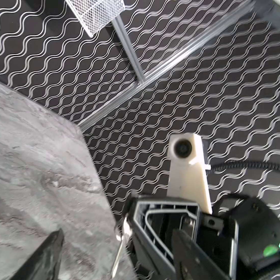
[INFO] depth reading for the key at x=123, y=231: 12 cm
